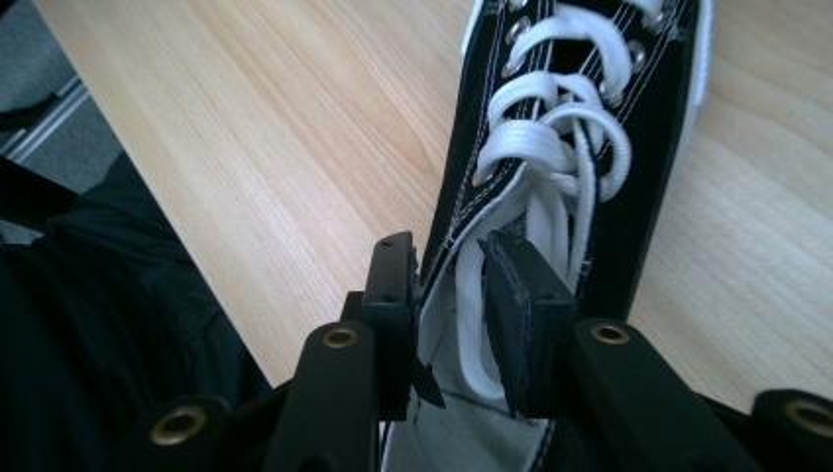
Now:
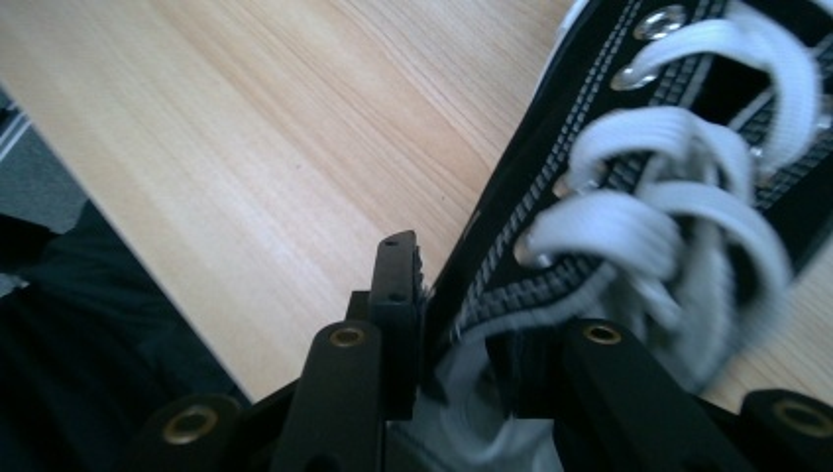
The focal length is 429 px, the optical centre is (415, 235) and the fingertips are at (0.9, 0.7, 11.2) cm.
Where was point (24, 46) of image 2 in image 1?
[90, 29]
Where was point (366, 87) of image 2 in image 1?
[341, 79]
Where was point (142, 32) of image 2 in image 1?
[180, 25]
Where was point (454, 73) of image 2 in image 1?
[407, 74]
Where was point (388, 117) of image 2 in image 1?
[353, 102]
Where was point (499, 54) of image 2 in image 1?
[441, 62]
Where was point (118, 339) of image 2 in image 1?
[125, 272]
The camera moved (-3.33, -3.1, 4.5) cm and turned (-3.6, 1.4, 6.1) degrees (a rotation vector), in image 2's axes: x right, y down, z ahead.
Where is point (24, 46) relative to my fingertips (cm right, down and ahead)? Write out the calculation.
Match in image 1: (90, 29)
Lens distortion: small, but the point shifts too little to triangulate reliably
Estimated depth ~ 21.3 cm
Right of the camera ~ -19.6 cm
Down from the camera ~ -9.5 cm
Offset = (right, down, depth) - fingertips = (-19.6, -9.5, 21.3) - (0.9, 0.7, 11.2) = (-20.5, -10.2, 10.1) cm
Between the fingers? no
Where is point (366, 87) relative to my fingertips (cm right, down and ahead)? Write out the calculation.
Match in image 1: (341, 79)
Lens distortion: small
Without the rotation = (341, 79) rotated by (3.6, -1.4, -6.1) degrees = (310, 57)
Parallax in x = 310 - 366 = -56 px
Pixels from centre = 310 - 415 = -105 px
Depth = (focal length * move right - pixels from centre * move ahead) / parallax = (429 * (-3.33) - (-105) * 4.5) / (-56) = (-1428.57 - (-472.5)) / (-56) = -956.07 / (-56) = 17.1 cm
Right of the camera = (x - centre x) * depth / focal length = (366 - 415) * 17.1 / 429 = -2.0 cm
Down from the camera = (y - centre y) * depth / focal length = (87 - 235) * 17.1 / 429 = -5.9 cm
Offset = (right, down, depth) - fingertips = (-2.0, -5.9, 17.1) - (0.9, 0.7, 11.2) = (-2.9, -6.6, 5.9) cm
Between the fingers? no
